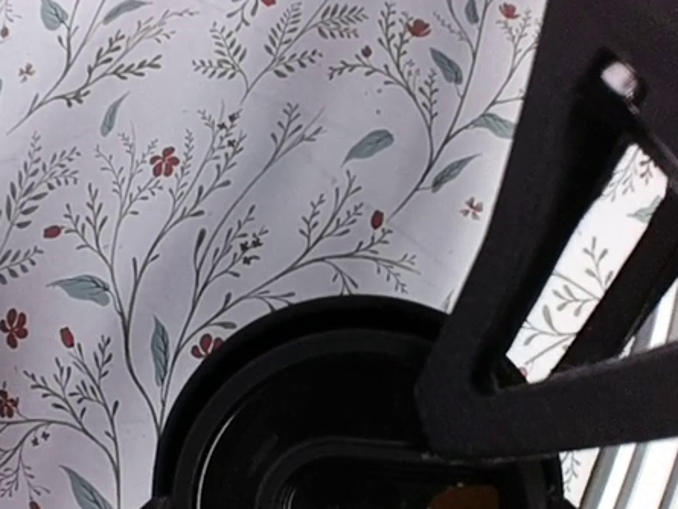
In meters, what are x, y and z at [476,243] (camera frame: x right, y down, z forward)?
(0.062, -0.005, 0.230)

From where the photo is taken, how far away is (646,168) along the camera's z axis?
0.804 feet

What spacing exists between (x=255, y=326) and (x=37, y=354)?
166 mm

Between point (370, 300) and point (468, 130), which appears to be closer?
point (370, 300)

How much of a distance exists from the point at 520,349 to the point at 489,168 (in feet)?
0.282

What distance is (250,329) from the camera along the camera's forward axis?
0.096 meters

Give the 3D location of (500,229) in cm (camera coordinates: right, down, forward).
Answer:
(2.4, -0.4, 7.5)

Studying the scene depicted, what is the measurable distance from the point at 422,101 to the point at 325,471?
195mm

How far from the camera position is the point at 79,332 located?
0.209 meters

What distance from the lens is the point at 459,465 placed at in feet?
0.279

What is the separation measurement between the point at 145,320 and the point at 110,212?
5.2 centimetres

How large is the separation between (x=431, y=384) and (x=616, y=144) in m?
0.050

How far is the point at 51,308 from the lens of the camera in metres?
0.210

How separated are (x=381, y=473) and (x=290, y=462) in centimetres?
1.7

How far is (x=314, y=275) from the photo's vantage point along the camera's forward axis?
0.221 m

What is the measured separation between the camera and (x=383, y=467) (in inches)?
3.44

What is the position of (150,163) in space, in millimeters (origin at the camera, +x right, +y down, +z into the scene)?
(-87, -42, 226)

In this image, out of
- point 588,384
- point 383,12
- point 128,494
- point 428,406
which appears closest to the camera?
point 588,384

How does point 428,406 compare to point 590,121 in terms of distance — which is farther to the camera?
point 428,406

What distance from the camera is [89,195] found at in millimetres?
221

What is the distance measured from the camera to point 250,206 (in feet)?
0.740

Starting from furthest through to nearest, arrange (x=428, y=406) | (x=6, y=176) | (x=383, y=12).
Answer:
1. (x=383, y=12)
2. (x=6, y=176)
3. (x=428, y=406)

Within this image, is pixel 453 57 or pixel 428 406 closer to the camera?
pixel 428 406
